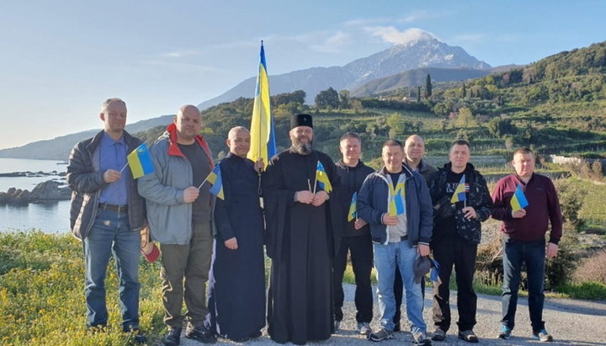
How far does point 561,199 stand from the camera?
16.3 metres

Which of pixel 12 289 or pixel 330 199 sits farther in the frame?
pixel 12 289

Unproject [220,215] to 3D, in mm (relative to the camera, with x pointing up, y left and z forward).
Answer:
(-427, 825, 4699)

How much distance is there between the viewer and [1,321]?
5121mm

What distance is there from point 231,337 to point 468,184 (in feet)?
9.55

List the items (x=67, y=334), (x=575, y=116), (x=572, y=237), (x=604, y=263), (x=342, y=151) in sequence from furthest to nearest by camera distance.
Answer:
1. (x=575, y=116)
2. (x=572, y=237)
3. (x=604, y=263)
4. (x=342, y=151)
5. (x=67, y=334)

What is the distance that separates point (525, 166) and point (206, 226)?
3.50m

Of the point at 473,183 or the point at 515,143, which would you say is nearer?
the point at 473,183

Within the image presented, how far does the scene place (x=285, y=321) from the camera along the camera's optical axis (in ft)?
15.9

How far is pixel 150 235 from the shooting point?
4.64m

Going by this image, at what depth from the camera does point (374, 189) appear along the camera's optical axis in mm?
4938

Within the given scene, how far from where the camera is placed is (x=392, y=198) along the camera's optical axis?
15.8ft

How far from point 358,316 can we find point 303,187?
158 cm

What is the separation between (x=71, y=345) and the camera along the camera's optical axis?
4.16 m

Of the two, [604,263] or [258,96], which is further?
[604,263]

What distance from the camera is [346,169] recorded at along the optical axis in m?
5.52

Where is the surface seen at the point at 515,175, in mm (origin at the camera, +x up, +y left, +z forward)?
(-29, -2406, 5344)

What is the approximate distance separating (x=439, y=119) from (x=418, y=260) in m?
61.9

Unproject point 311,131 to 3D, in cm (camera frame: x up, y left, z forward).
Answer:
(45, -10, 514)

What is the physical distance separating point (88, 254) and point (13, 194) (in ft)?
153

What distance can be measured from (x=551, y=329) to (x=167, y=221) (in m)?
4.93

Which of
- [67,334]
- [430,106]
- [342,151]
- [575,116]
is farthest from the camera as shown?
[430,106]

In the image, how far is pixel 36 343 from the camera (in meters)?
4.41
